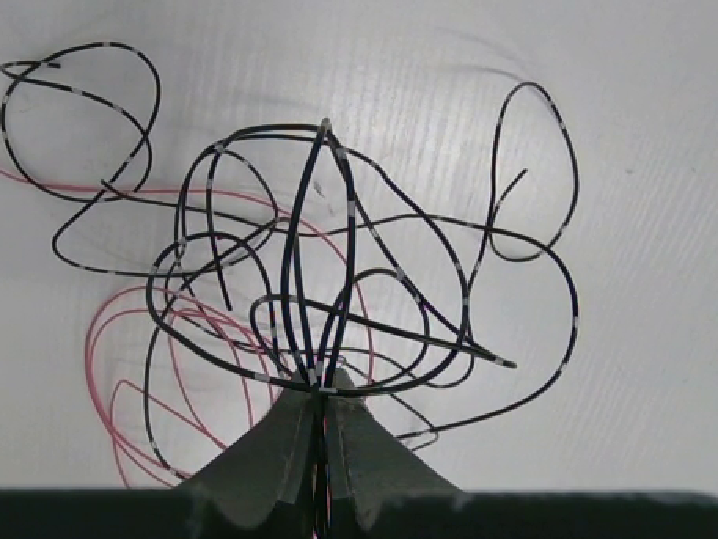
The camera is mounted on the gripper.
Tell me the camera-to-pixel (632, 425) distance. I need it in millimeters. 319 millimeters.
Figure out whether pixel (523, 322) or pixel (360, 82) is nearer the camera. Pixel (360, 82).
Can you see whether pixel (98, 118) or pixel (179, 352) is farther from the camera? Pixel (179, 352).
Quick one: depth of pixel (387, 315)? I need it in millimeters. 274 millimeters.
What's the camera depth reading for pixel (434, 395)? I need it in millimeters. 292 millimeters.
